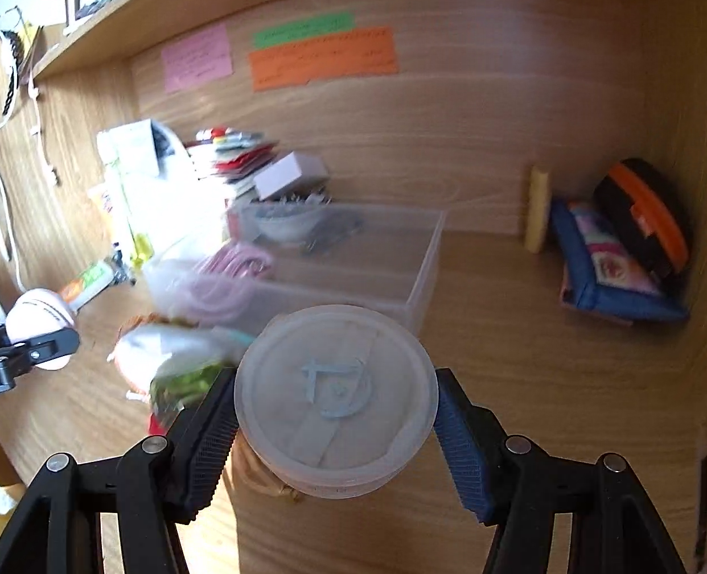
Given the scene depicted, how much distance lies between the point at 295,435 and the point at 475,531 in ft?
0.457

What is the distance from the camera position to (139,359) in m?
0.192

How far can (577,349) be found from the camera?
0.256m

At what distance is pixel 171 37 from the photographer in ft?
1.345

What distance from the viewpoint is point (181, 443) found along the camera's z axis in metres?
0.073

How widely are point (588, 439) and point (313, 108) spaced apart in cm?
47.9

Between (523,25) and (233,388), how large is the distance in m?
0.449

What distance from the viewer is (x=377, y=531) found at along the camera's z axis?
162 mm

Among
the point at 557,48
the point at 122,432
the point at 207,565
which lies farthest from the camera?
the point at 557,48

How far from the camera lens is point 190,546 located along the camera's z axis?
0.151 metres

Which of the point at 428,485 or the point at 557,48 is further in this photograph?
the point at 557,48

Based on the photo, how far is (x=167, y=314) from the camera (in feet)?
1.111

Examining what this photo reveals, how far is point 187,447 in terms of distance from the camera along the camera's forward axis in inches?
2.82

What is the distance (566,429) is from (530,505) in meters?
0.188

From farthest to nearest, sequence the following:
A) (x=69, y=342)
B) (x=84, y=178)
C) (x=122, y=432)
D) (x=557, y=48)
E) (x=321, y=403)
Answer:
(x=84, y=178), (x=557, y=48), (x=122, y=432), (x=69, y=342), (x=321, y=403)

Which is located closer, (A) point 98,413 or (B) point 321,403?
(B) point 321,403

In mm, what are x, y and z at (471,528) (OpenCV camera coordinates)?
(68, 134, 155)

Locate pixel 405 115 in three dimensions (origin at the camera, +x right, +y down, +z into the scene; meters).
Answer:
(0.068, -0.216, 0.405)

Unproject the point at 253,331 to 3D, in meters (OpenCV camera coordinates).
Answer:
(-0.087, 0.039, 0.295)

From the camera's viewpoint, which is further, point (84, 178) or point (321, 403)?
point (84, 178)

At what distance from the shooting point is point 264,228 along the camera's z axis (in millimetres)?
436

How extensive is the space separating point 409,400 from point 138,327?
0.625 feet
